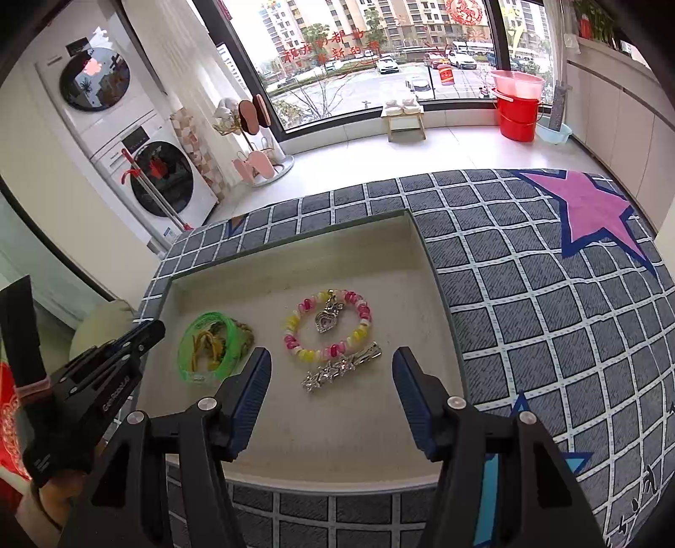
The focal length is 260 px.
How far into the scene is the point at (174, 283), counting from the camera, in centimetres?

28.5cm

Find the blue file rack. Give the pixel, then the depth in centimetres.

no blue file rack visible

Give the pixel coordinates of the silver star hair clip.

(342, 369)

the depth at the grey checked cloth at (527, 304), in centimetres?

16.3cm

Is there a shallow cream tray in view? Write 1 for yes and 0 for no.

1

